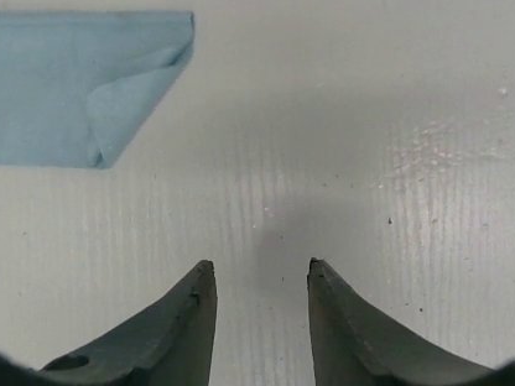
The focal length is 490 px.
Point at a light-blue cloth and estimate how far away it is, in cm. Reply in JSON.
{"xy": [46, 89], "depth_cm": 22.2}
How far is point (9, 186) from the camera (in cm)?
22.4
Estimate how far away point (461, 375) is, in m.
0.07
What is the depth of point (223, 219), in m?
0.21
